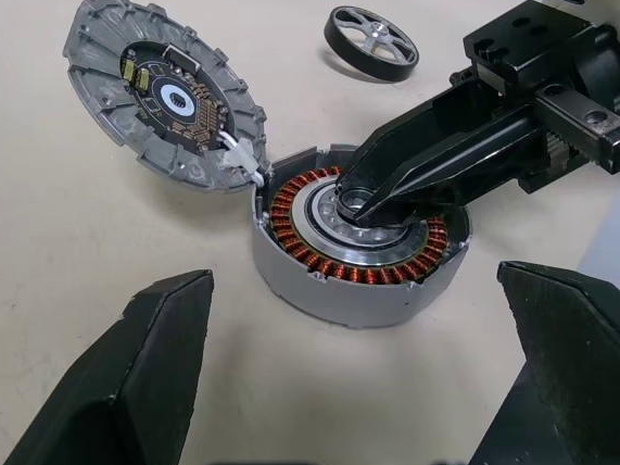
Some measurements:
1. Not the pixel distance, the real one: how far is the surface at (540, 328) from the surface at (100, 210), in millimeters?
173mm
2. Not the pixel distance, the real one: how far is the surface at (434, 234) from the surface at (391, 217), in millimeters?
24mm
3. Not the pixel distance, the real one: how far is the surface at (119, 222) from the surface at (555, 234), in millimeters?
210mm
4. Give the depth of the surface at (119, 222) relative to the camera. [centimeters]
18.3cm
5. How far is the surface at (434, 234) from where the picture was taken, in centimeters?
17.3cm
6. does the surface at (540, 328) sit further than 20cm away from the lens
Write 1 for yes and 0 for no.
0
